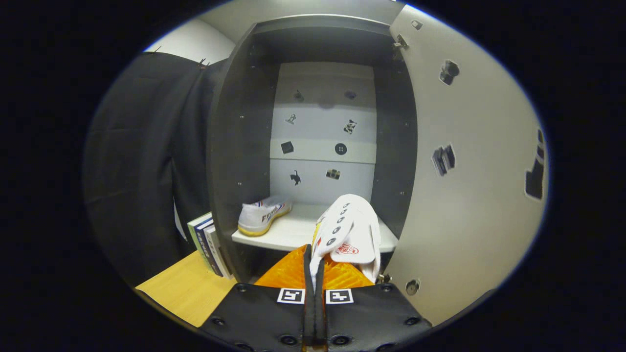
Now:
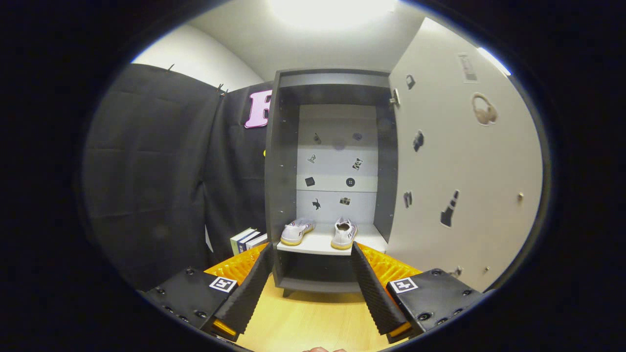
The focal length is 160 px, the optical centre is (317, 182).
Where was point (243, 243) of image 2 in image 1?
[201, 230]
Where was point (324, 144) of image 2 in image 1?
[307, 102]
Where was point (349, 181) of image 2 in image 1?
[339, 147]
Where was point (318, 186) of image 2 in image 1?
[297, 153]
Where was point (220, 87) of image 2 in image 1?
[202, 61]
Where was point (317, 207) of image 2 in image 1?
[296, 182]
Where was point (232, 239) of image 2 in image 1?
[189, 224]
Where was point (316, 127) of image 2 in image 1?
[298, 83]
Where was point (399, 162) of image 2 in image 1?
[416, 110]
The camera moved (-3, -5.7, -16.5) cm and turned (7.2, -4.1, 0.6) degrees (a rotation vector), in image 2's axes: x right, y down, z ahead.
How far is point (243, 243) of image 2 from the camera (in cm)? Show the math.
Match in image 1: (201, 230)
Lens distortion: too large to triangulate
Depth by eye ≈ 50.9 cm
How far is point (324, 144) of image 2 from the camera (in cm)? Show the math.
Match in image 1: (307, 102)
Lens distortion: too large to triangulate
Depth by eye ≈ 66.9 cm
